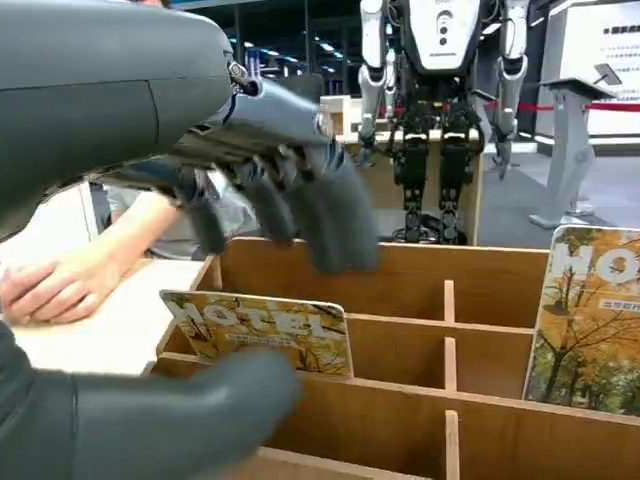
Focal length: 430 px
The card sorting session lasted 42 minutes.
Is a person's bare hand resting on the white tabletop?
Yes, on the left
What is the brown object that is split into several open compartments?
A wooden divided box
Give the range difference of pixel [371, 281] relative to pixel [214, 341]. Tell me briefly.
Roughly 3.6 cm.
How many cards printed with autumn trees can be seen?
There are two cards printed with autumn trees.
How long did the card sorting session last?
The card sorting session lasted 42 minutes.
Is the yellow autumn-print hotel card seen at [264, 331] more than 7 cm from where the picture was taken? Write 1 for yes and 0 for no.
1
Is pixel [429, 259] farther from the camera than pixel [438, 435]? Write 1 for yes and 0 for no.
1
